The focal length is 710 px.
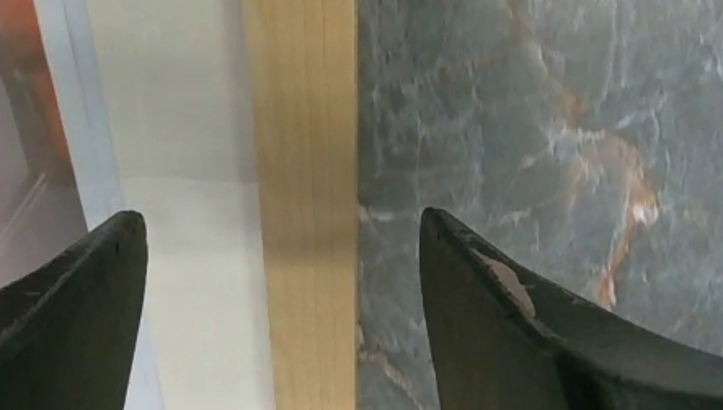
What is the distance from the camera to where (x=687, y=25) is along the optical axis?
0.473 feet

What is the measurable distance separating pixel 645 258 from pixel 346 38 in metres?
0.09

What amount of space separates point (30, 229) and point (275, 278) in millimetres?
64

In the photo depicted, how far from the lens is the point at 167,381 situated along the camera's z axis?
0.20m

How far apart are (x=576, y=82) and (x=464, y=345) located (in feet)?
0.22

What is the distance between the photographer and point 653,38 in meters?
0.15

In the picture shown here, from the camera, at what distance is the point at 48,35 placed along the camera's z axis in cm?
14.2

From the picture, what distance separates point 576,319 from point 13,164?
131 mm

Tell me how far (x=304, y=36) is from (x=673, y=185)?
9.0cm

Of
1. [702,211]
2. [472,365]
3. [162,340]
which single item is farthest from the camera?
[162,340]

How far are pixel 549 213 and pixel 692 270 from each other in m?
0.04

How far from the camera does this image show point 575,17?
14.4 cm

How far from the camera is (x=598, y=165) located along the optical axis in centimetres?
16.3

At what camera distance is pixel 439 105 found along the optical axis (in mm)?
156

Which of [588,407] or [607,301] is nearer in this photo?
[588,407]

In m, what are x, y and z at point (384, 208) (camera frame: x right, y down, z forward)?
(0.005, 0.000, 0.171)

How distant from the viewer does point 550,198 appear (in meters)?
0.17

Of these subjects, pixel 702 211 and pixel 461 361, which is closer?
pixel 461 361

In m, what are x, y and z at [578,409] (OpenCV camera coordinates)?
(0.021, 0.019, 0.072)

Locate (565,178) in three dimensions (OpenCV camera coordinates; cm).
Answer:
(4.6, -0.6, 16.5)

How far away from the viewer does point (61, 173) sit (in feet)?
0.53

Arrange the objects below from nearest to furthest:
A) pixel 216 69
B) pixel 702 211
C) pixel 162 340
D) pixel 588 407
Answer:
pixel 588 407 < pixel 216 69 < pixel 702 211 < pixel 162 340

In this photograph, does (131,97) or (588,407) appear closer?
(588,407)
